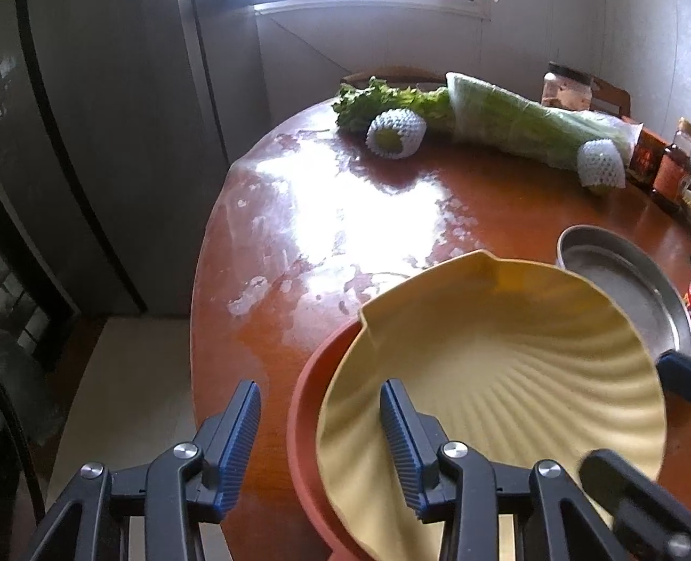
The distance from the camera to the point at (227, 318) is 177 mm.
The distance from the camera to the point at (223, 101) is 725 mm.
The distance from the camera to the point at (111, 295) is 1040 mm.
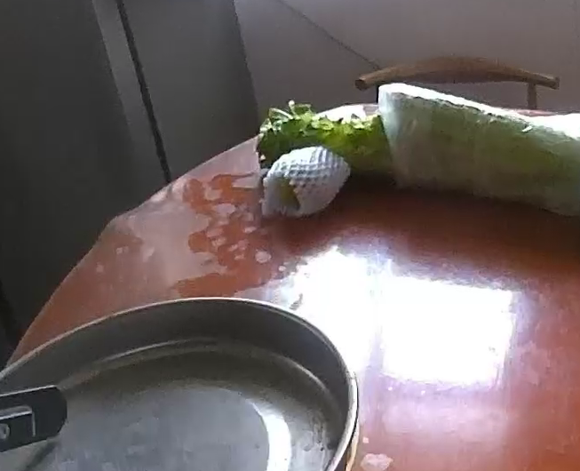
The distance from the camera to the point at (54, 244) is 1035 mm.
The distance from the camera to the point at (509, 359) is 268 mm.
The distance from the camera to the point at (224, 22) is 1278 mm.
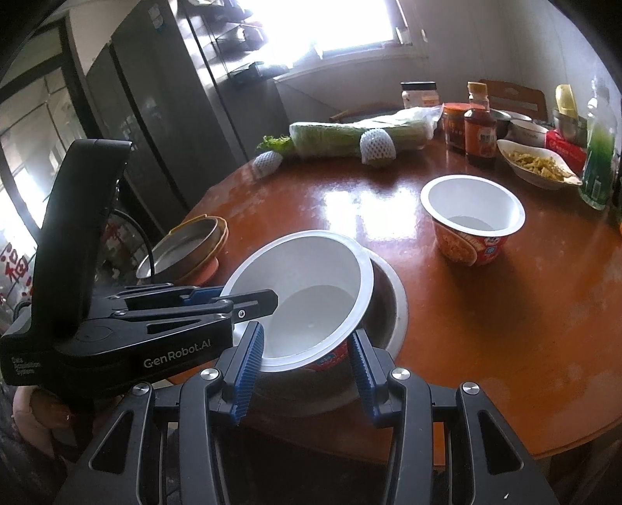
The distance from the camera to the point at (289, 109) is 1260 mm.
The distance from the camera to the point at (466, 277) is 187 mm.
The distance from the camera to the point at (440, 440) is 108 mm.
